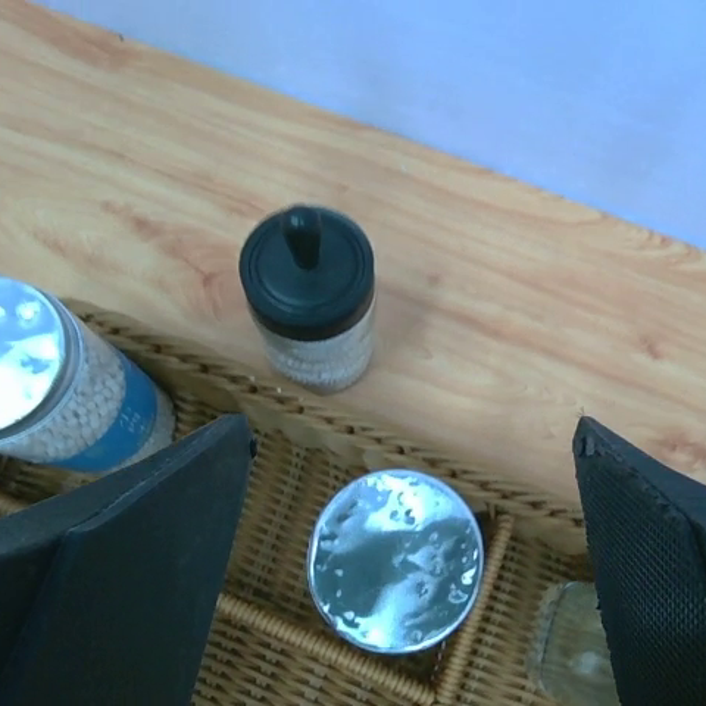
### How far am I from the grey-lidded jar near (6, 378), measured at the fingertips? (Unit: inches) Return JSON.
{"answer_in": 5.8}

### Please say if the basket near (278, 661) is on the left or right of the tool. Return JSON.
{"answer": "left"}

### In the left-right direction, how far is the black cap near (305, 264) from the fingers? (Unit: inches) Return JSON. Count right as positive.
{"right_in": -2.0}

